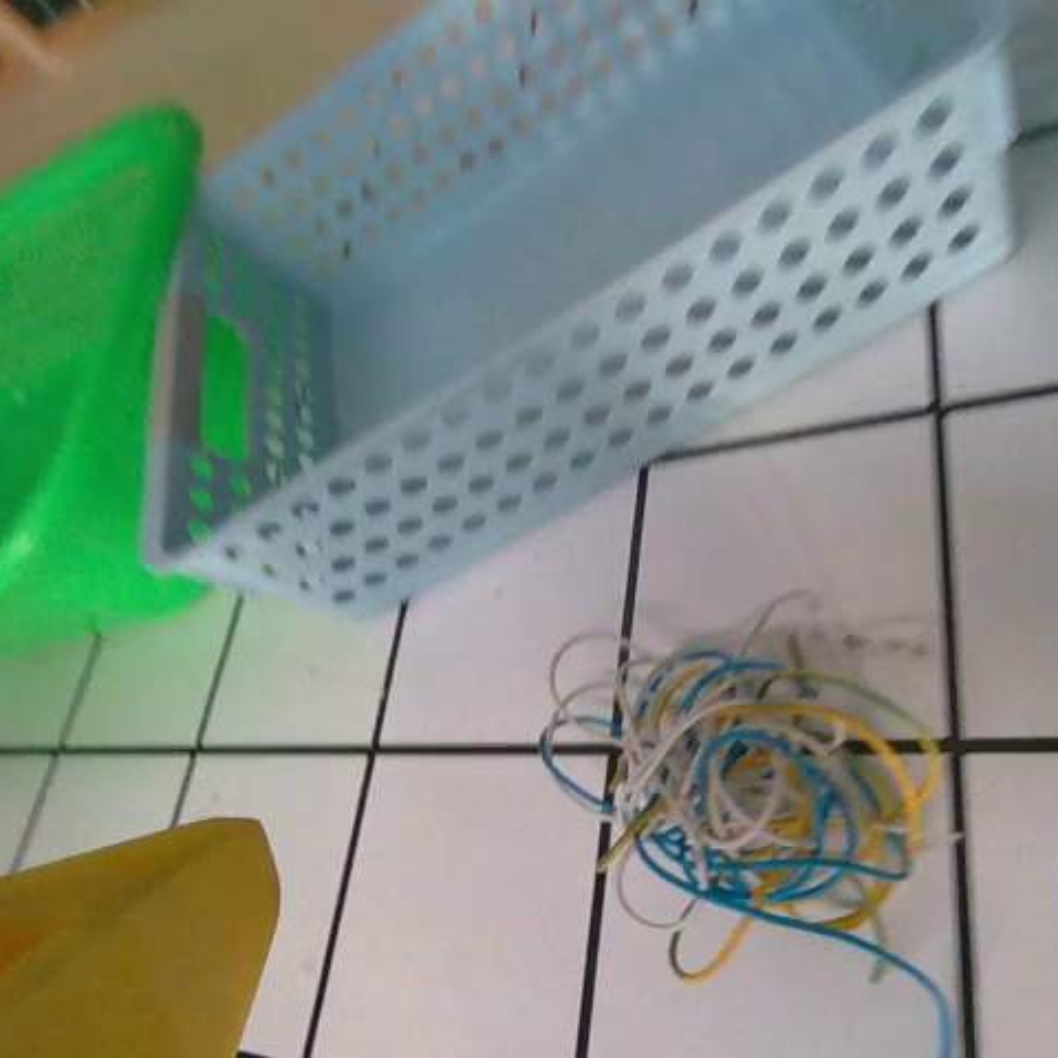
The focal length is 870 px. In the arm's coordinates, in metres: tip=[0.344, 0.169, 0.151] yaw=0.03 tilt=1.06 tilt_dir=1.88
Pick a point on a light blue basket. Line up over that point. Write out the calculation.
Light blue basket: at (556, 232)
Where the gripper would land: (943, 955)
Error right in the image ≈ -0.107 m
Error up in the image ≈ 0.286 m
Image right, in the arm's axes = (cos(yaw), sin(yaw)) = (cos(0.03), sin(0.03)) = (1.000, 0.030)
Image up, in the arm's axes = (-sin(yaw), cos(yaw)) = (-0.030, 1.000)
Move = error right * image right + error up * image up = -0.107 * (1.000, 0.030) + 0.286 * (-0.030, 1.000) = (-0.116, 0.283) m
New position = tip + move = (0.344, 0.169) + (-0.116, 0.283) = (0.228, 0.452) m
Length of the move = sqrt((-0.116)^2 + 0.283^2) = 0.306 m
Lined up before the move (within 0.02 m)? 0.306 >= 0.02, so no
